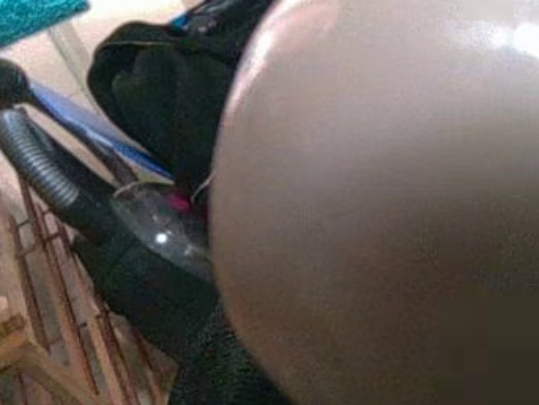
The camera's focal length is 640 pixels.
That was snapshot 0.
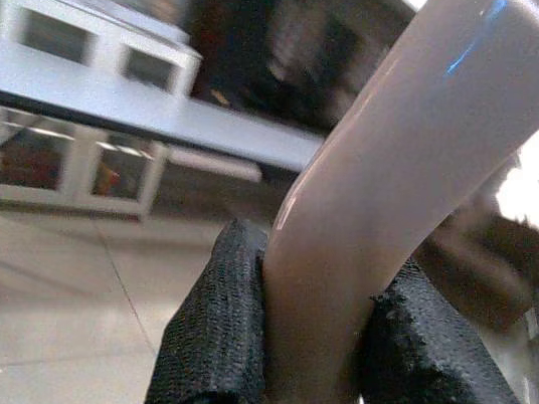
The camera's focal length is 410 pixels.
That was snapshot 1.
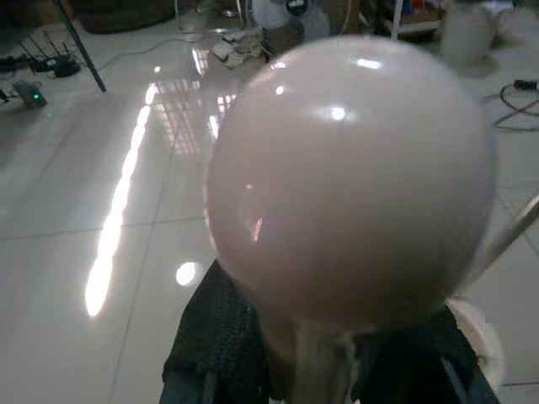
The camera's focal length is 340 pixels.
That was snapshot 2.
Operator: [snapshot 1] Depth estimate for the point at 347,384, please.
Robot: 7.3 centimetres
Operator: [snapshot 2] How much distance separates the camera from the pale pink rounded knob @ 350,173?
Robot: 5.4 centimetres
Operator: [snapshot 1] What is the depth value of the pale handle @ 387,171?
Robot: 6.2 centimetres
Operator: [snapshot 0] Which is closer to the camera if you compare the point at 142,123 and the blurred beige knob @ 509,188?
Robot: the blurred beige knob @ 509,188
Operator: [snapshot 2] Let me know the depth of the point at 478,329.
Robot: 51.1 centimetres
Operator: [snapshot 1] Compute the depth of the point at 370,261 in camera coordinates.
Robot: 6.4 centimetres
